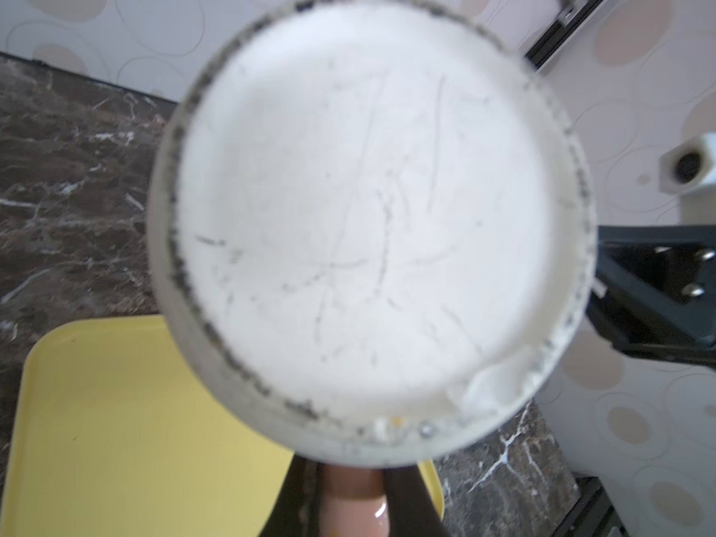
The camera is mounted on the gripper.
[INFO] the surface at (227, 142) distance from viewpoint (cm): 5.4
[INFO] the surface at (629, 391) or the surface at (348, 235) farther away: surface at (629, 391)
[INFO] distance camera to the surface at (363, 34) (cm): 5.8
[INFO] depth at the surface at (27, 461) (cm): 21.2
